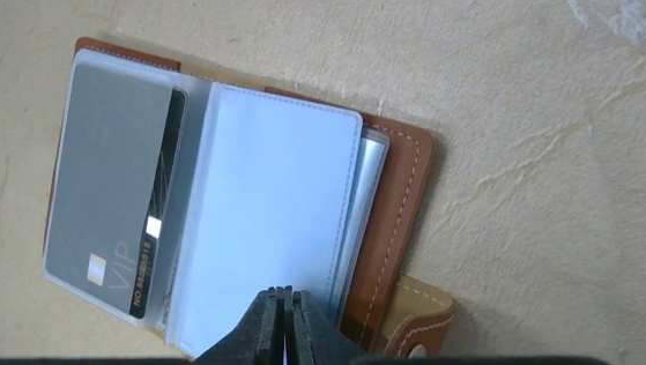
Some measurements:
> Say the depth of pixel (287,5).
Pixel (287,5) sits about 16.5 cm away.
> When you look at this photo, can you tell me which of the two, pixel (60,277) or pixel (442,22), is positioned farther away from the camera that took it?
It's pixel (60,277).
> Estimate depth: pixel (240,253).
Estimated at 16.4 cm.
